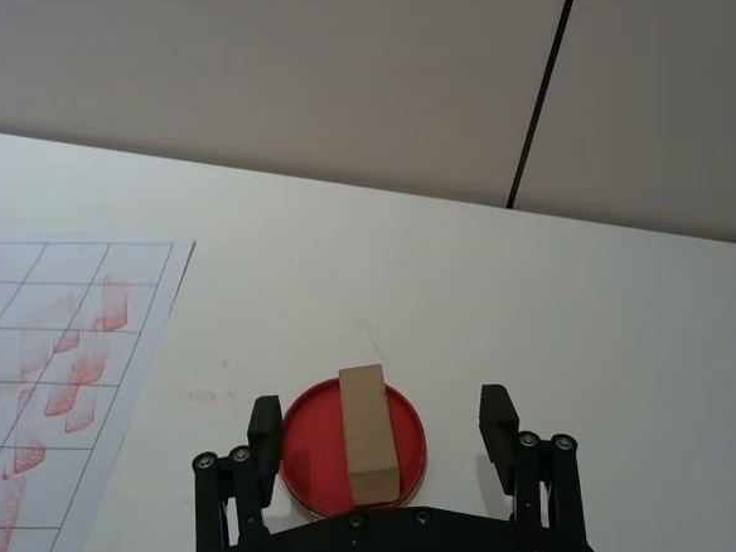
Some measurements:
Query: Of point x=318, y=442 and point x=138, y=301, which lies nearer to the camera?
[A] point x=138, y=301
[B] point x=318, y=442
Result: [B]
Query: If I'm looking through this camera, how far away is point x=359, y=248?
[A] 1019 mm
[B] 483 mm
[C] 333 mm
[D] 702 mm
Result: [C]
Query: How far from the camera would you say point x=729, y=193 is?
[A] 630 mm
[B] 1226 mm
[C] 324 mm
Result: [C]
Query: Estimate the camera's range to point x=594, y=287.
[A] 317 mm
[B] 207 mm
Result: [A]
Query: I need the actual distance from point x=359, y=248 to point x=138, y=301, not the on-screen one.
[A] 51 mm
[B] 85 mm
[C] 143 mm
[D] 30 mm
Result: [C]
